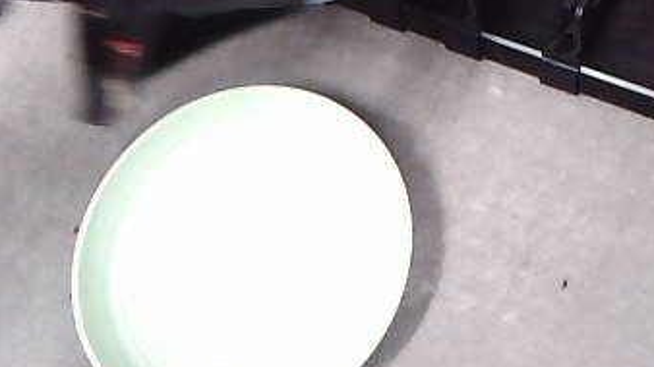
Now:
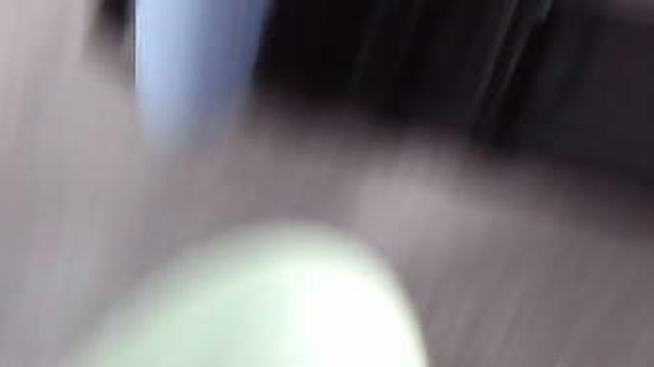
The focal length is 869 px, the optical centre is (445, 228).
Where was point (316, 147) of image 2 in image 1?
[398, 49]
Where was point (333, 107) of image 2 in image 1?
[424, 11]
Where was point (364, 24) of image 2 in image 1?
out of view
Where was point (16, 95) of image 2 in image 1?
out of view
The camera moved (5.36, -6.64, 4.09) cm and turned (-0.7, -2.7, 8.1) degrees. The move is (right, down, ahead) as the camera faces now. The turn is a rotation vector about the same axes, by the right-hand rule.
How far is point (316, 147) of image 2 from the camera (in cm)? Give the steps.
Same point in image 1: (398, 49)
Lens distortion: small
Corrected for the turn = (398, 49) rotated by (0.7, 2.7, -8.1) degrees = (413, 44)
Parallax in y = 44 − 147 = -103 px
Pixels from centre = 44 − 228 = -184 px
Depth = (focal length × move down − pixels from centre × move ahead) / parallax = (869 × (-6.64) − (-184) × 4.09) / (-103) = (-5770.16 − (-752.56)) / (-103) = -5017.6 / (-103) = 48.7 cm
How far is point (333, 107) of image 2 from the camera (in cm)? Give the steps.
Same point in image 1: (424, 11)
Lens distortion: small
Corrected for the turn = (424, 11) rotated by (0.7, 2.7, -8.1) degrees = (434, 2)
Parallax in y = 2 − 107 = -105 px
Pixels from centre = 2 − 228 = -226 px
Depth = (focal length × move down − pixels from centre × move ahead) / parallax = (869 × (-6.64) − (-226) × 4.09) / (-105) = (-5770.16 − (-924.34)) / (-105) = -4845.82 / (-105) = 46.2 cm
